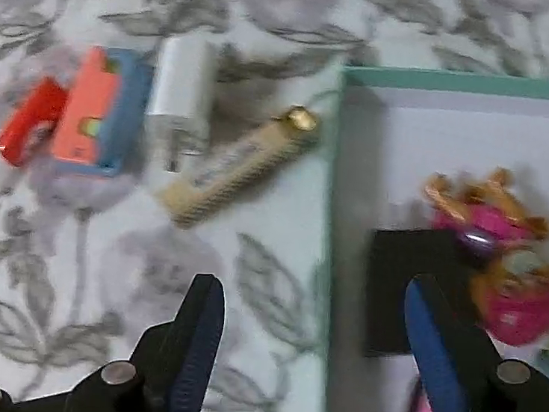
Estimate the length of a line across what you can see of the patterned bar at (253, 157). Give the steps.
True size ≈ 8.2 cm
Opposite edges: (169, 212), (316, 117)
Size in the image = √((316 − 169)² + (212 − 117)²) = 175 px
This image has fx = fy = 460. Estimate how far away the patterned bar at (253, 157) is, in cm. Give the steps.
Depth = focal length × true size / size in the image = 460 × 8.2 / 175 = 21.6 cm
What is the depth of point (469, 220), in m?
0.19
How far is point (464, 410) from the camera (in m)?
0.07
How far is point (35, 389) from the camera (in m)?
0.18
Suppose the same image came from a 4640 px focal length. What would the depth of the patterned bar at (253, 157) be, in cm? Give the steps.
Depth = focal length × true size / size in the image = 4640 × 8.2 / 175 = 217.4 cm
